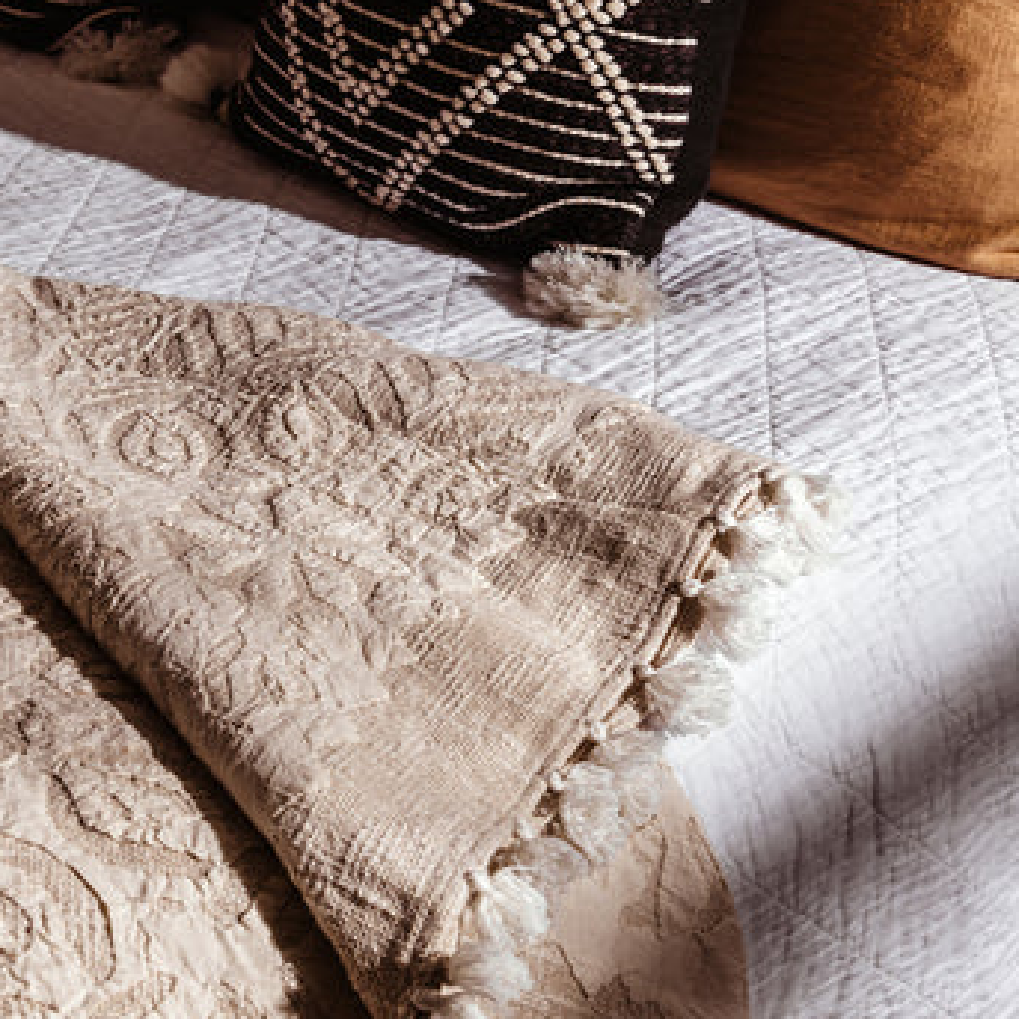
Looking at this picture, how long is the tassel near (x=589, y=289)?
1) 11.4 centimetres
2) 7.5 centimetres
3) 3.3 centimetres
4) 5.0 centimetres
2
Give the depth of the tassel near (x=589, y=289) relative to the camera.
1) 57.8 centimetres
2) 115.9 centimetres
2
